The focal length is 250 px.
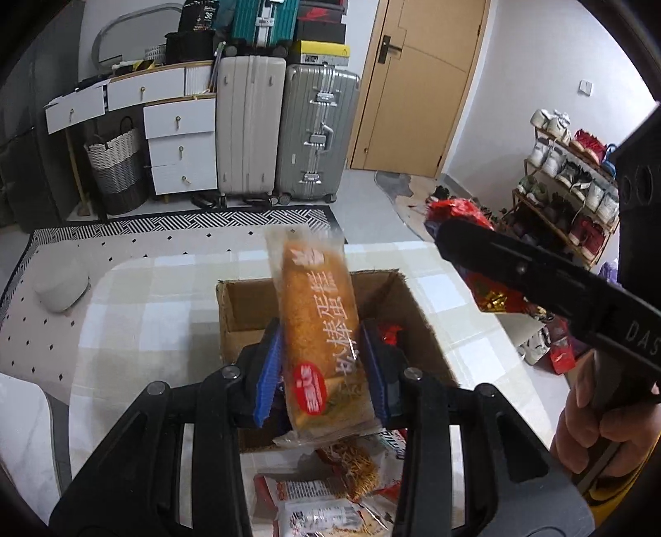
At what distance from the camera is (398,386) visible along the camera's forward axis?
0.250ft

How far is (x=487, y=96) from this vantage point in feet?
4.980

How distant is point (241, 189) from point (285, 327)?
122.0 cm

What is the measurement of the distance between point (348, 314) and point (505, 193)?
2.136m

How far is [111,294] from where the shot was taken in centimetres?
31.7

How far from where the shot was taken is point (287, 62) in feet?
3.016

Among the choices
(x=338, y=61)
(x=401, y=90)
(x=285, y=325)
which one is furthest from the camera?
(x=401, y=90)

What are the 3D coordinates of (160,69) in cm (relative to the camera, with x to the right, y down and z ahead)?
(-67.9, -79.9, 67.6)

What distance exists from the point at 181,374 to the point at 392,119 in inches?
78.60

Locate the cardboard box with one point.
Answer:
(417, 314)

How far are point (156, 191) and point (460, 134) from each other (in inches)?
96.27

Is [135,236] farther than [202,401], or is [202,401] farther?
[135,236]

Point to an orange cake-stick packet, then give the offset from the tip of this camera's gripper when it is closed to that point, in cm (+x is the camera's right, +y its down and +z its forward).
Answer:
(320,331), offset (-0.1, -0.3, -1.8)

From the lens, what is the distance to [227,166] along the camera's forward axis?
109.3cm

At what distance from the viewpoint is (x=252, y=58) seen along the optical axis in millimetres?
766

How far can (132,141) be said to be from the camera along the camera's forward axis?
935mm

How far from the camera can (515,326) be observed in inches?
30.29

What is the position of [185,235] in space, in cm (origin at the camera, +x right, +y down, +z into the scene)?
(-65.4, -11.7, 108.7)

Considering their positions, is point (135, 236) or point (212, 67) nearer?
point (212, 67)
